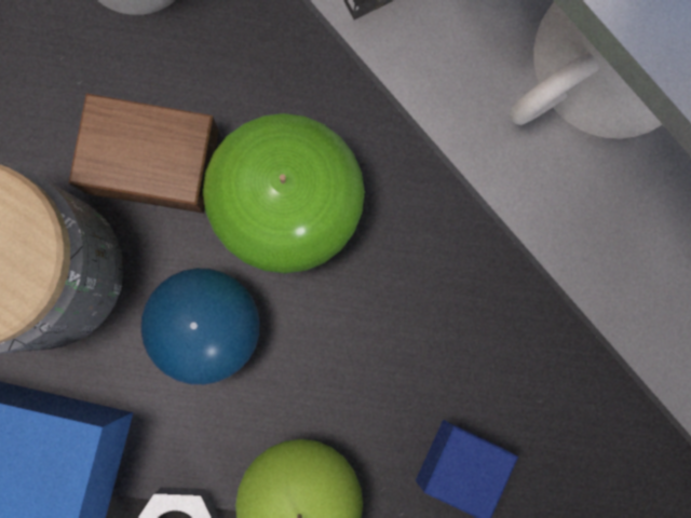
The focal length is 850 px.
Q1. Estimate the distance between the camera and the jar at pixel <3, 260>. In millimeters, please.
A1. 337 millimeters

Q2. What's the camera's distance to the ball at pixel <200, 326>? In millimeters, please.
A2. 390 millimeters

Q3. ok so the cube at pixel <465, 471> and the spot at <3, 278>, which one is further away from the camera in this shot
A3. the cube at pixel <465, 471>

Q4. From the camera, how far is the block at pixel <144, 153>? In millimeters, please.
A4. 418 millimeters

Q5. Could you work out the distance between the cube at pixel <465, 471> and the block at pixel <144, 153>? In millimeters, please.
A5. 219 millimeters

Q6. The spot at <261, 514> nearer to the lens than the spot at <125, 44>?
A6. yes

